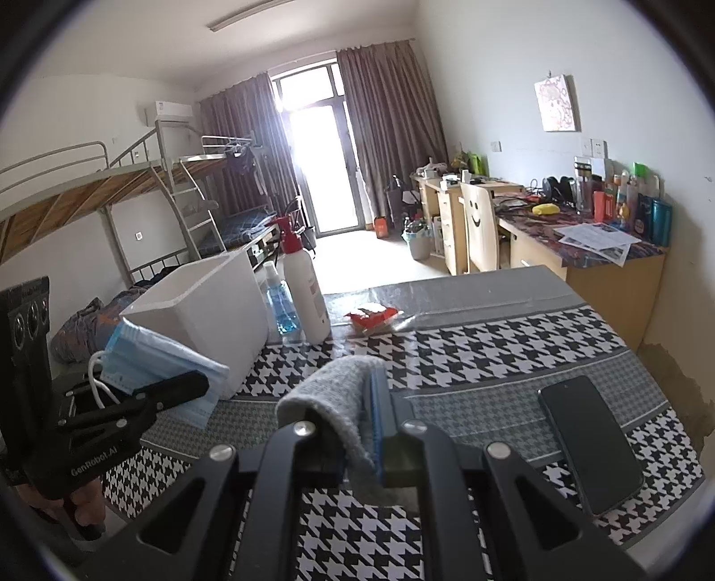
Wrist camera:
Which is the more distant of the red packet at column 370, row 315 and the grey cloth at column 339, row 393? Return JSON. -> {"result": "red packet"}
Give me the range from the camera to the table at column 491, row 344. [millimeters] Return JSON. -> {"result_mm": 338}
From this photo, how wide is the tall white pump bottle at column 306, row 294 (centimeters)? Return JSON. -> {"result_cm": 4.3}
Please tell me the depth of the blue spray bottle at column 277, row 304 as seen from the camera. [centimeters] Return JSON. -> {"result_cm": 44.7}
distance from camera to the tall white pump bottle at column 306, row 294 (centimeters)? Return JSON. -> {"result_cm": 38.8}
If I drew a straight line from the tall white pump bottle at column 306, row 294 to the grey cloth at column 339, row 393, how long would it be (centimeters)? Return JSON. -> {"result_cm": 31.0}
